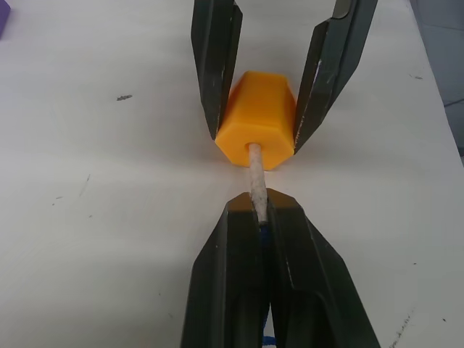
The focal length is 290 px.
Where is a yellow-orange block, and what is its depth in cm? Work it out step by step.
Location: (259, 119)
Edge pixels: (225, 114), (293, 126)
Span in the image = √((293 - 225)² + (126 - 114)²) = 69 px
True span ≈ 2.7 cm
Distance from the camera = focal length · true span / span in the image = 290 · 2.7 / 69 = 11.3 cm
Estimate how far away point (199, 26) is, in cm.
9.9
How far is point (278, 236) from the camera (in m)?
0.068
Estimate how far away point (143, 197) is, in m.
0.120
